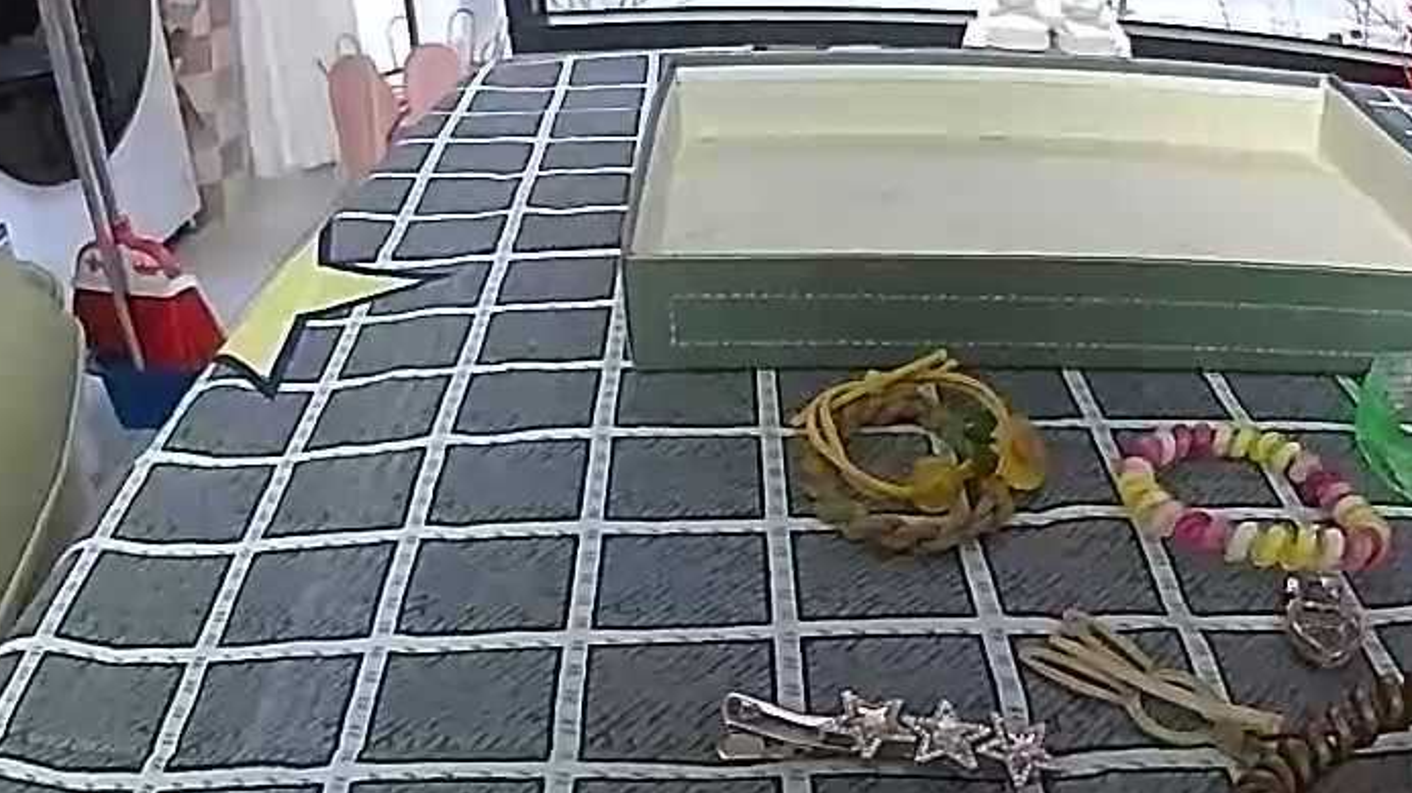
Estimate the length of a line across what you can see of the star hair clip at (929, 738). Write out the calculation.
Real size ≈ 6.2 cm
Opposite edges: (723, 720), (1050, 750)
Size in the image = √((1050 - 723)² + (750 - 720)²) = 328 px
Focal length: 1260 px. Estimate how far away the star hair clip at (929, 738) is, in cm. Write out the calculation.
Depth = focal length × real size / size in the image = 1260 × 6.2 / 328 = 23.8 cm
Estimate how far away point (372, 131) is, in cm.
186.4
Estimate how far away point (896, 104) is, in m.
0.489
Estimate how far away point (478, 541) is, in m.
0.291
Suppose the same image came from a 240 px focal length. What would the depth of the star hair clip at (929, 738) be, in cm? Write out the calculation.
Depth = focal length × real size / size in the image = 240 × 6.2 / 328 = 4.5 cm
